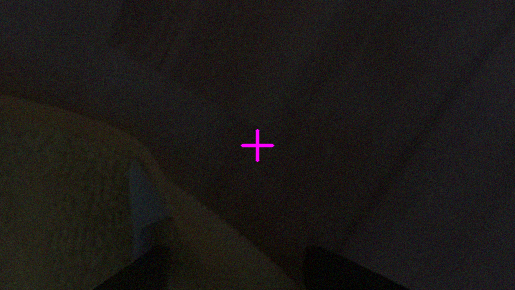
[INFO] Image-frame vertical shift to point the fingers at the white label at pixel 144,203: Up.
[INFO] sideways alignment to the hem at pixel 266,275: 0.6 cm right.
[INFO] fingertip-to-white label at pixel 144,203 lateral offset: 2.4 cm left.
